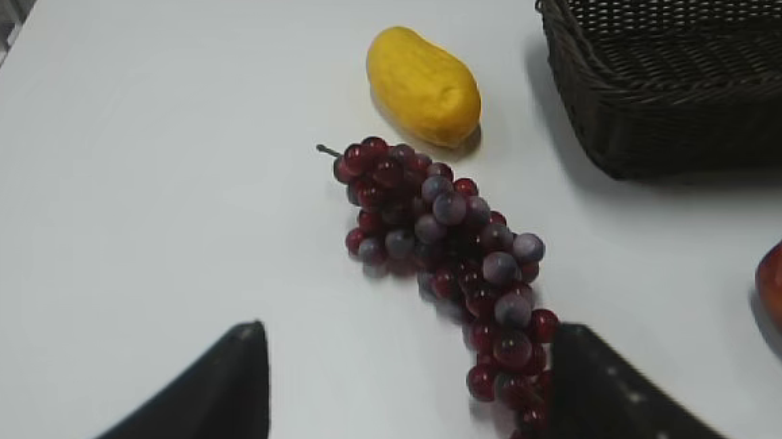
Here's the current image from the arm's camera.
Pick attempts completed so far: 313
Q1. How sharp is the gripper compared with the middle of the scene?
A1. Blurrier than the middle.

Q2. Is the grape at [454, 255] to the gripper's left or to its right?
A2. right

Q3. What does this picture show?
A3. A bunch of dark red and purple grapes and a yellow fruit lie on a white surface, with a dark woven basket and part of a red object to the right and two blurry dark gripper fingers at the bottom.

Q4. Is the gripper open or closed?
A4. It is open.

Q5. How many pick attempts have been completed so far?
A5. So far, 313 pick attempts have been completed.

